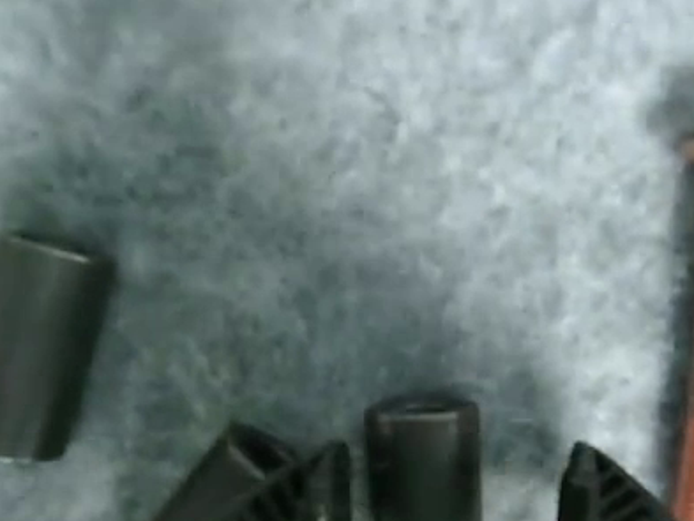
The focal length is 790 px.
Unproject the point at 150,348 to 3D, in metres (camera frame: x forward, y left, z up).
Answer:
(0.131, 0.031, -0.014)

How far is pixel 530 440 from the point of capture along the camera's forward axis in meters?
0.120

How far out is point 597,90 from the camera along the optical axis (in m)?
0.121

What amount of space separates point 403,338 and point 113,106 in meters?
0.059

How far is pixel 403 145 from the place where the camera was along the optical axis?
125mm

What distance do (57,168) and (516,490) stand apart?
0.293ft

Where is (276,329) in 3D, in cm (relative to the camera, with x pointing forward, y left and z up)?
(12.8, 1.1, -1.1)

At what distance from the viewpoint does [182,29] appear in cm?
13.2

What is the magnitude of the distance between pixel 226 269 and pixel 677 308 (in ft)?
0.231

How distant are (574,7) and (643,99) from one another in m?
0.017

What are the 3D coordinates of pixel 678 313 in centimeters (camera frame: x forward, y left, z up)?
(11.7, -5.0, -0.8)

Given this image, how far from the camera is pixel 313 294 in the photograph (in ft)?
0.416

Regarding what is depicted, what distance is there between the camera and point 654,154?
119 millimetres

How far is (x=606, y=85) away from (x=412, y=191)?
0.110 feet

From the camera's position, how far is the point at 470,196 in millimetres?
123

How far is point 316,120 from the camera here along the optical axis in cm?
12.8

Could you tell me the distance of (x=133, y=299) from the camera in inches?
5.17
